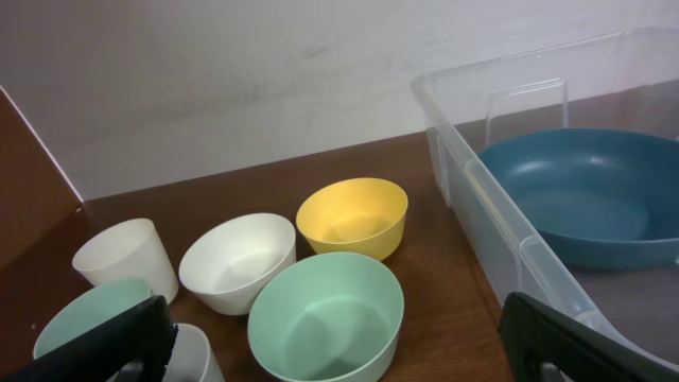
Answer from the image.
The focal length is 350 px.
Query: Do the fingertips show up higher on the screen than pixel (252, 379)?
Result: Yes.
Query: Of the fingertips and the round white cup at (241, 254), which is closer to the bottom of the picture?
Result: The fingertips.
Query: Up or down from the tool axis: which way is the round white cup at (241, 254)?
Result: Down.
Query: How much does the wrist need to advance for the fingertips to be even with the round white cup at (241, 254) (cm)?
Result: About 25.1 cm.
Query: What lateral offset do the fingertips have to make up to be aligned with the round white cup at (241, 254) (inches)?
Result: Left 4.5 in.
